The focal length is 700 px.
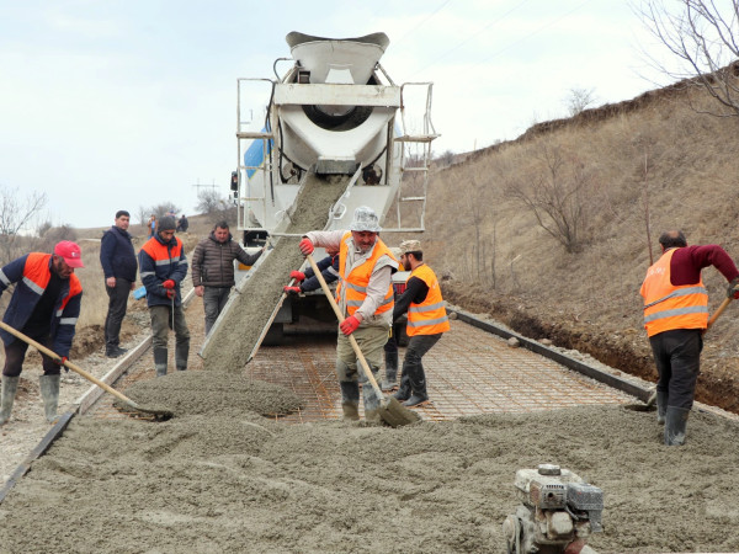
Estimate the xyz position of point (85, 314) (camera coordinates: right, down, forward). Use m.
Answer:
(-5.02, 0.66, 12.33)

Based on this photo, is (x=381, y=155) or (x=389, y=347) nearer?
(x=389, y=347)

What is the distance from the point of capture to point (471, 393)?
669cm

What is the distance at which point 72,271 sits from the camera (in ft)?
17.5

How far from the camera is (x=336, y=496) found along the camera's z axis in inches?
144

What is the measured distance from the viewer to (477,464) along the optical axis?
14.0 ft

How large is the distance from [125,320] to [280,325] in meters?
3.99

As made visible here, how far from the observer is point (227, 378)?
6086mm

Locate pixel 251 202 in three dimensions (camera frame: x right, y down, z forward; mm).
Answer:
(-1500, -950, 8891)

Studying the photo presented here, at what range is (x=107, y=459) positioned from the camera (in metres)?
4.32

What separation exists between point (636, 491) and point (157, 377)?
440cm

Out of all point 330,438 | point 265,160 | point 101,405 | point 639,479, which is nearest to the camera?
point 639,479

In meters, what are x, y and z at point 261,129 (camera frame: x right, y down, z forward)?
(-1.35, -1.85, 8.76)

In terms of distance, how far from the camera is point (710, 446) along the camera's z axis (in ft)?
15.0

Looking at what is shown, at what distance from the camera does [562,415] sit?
5.21 m

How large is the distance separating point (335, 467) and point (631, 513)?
1.66 meters

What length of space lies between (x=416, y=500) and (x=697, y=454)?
199 cm

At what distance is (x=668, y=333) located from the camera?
15.6 feet

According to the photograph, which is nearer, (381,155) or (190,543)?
(190,543)

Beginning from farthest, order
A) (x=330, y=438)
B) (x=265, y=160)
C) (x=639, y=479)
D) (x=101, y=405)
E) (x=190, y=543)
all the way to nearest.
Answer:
(x=265, y=160), (x=101, y=405), (x=330, y=438), (x=639, y=479), (x=190, y=543)

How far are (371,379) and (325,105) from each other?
3.84 meters

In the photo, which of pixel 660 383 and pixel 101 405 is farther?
pixel 101 405

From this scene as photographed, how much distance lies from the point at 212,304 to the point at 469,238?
14.0 meters
